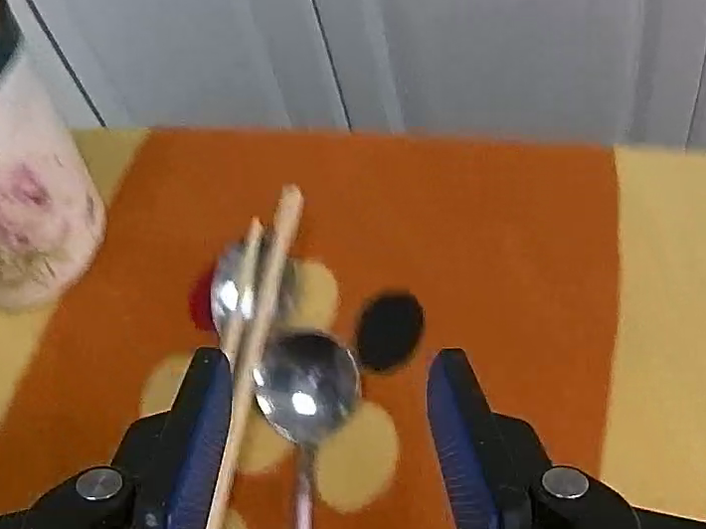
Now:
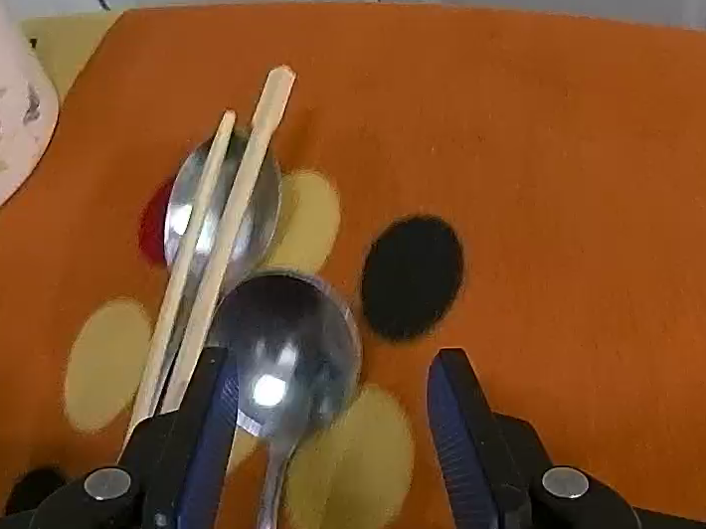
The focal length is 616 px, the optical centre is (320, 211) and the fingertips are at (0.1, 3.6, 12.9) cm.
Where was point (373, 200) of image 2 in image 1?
[361, 278]
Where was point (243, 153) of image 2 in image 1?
[268, 249]
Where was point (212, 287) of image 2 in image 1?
[255, 343]
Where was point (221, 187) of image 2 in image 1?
[254, 274]
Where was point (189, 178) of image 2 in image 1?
[229, 268]
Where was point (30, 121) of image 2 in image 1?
[90, 223]
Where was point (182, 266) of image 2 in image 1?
[232, 329]
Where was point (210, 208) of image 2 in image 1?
[248, 288]
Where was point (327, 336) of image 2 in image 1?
[338, 368]
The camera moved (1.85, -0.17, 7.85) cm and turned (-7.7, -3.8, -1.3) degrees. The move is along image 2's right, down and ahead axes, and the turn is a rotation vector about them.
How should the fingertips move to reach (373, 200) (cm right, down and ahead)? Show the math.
Match in image 1: (361, 278)
Lens distortion: small
With the camera's turn undone = (361, 278) rotated by (7.7, 3.8, 1.3) degrees = (401, 196)
Parallax in x = 401 - 373 = 28 px
Pixels from centre = 401 - 320 = 81 px
Depth = (focal length * move right - pixels from centre * move ahead) / parallax = (616 * 1.85 - 81 * 7.85) / 28 = (1139.6 - 635.85) / 28 = 503.75 / 28 = 18.0 cm
Right of the camera = (x - centre x) * depth / focal length = (373 - 320) * 18.0 / 616 = 1.5 cm
Down from the camera = (y - centre y) * depth / focal length = (200 - 211) * 18.0 / 616 = -0.3 cm
Offset = (right, down, depth) - fingertips = (1.5, -0.3, 18.0) - (0.1, 3.6, 12.9) = (1.4, -3.9, 5.1) cm
If I closed now, would that point be between the fingertips? no
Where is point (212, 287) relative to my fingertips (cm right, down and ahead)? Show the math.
Match in image 1: (255, 343)
Lens distortion: small
With the camera's turn undone = (255, 343) rotated by (7.7, 3.8, 1.3) degrees = (295, 257)
Parallax in x = 295 - 212 = 83 px
Pixels from centre = 295 - 320 = -25 px
Depth = (focal length * move right - pixels from centre * move ahead) / parallax = (616 * 1.85 - (-25) * 7.85) / 83 = (1139.6 - (-196.25)) / 83 = 1335.85 / 83 = 16.1 cm
Right of the camera = (x - centre x) * depth / focal length = (212 - 320) * 16.1 / 616 = -2.8 cm
Down from the camera = (y - centre y) * depth / focal length = (287 - 211) * 16.1 / 616 = 2.0 cm
Offset = (right, down, depth) - fingertips = (-2.8, 2.0, 16.1) - (0.1, 3.6, 12.9) = (-2.9, -1.6, 3.2) cm
If I closed now, would that point be between the fingertips? no
